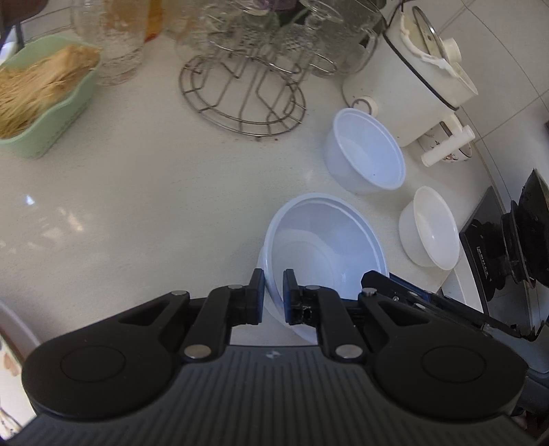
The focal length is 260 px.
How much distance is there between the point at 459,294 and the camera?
36.1 centimetres

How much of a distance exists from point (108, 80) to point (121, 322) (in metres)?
0.285

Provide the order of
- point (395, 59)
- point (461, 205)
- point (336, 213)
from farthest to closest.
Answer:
point (461, 205), point (395, 59), point (336, 213)

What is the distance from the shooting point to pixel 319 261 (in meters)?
0.226

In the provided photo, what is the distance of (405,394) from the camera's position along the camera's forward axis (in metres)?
0.040

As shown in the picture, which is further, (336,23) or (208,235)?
(336,23)

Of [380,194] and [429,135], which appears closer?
[380,194]

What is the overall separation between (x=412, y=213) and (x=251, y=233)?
0.199 metres

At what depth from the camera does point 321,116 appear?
13.72 inches

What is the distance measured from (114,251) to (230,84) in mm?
243

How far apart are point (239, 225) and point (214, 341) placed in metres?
0.175

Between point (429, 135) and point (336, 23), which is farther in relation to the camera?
point (429, 135)

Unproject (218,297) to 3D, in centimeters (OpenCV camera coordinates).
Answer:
(-2.2, 3.2, 9.4)

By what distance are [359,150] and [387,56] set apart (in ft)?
0.497

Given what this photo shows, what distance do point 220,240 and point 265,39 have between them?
0.247 metres

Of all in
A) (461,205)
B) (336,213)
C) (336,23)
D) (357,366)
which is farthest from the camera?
(461,205)

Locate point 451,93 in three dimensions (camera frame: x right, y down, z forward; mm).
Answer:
(248, -171, 265)

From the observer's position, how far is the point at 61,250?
15.9 centimetres

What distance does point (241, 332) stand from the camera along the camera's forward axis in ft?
0.658

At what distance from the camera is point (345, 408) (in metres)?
0.040

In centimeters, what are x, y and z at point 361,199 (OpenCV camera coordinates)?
(11.2, -2.0, 31.8)

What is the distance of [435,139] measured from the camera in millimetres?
411

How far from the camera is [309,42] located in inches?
10.59
